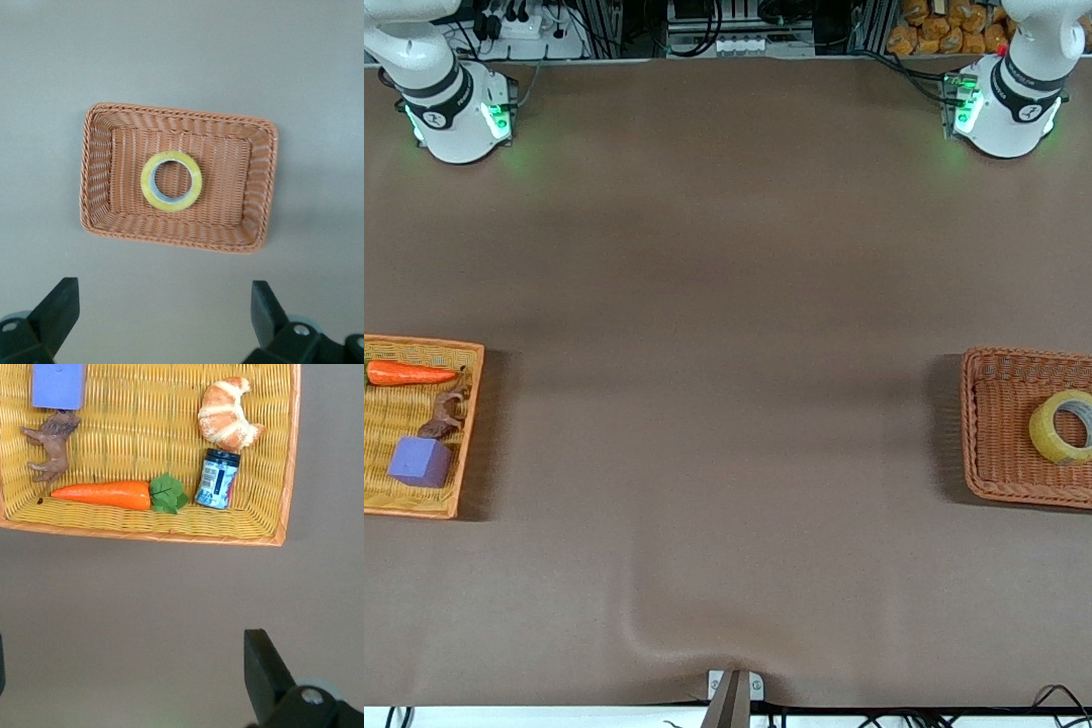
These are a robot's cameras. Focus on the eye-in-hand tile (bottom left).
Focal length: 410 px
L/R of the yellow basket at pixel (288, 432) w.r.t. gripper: right
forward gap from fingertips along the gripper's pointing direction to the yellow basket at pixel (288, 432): 14.8 in
